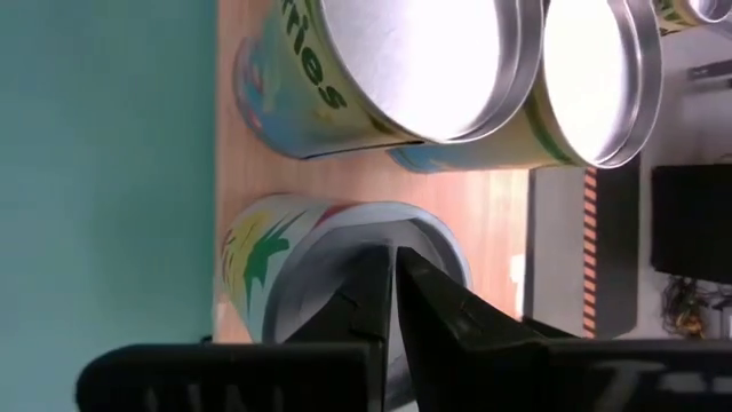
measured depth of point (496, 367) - 4 centimetres
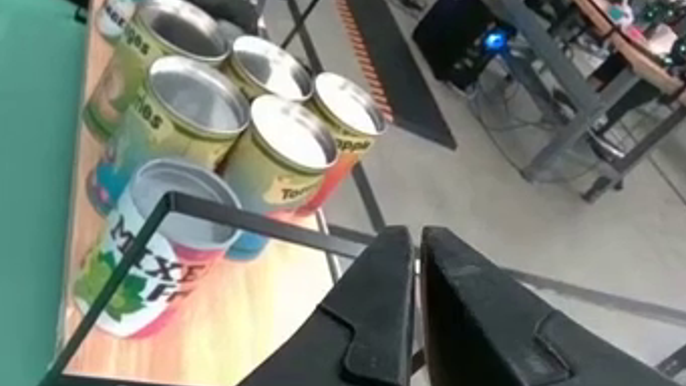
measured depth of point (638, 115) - 362 centimetres
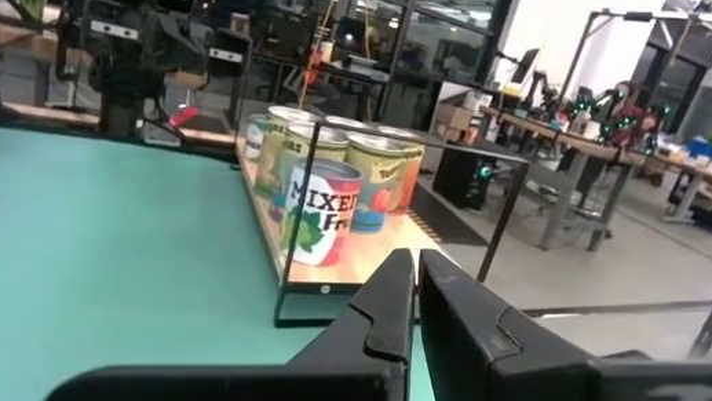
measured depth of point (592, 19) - 354 centimetres
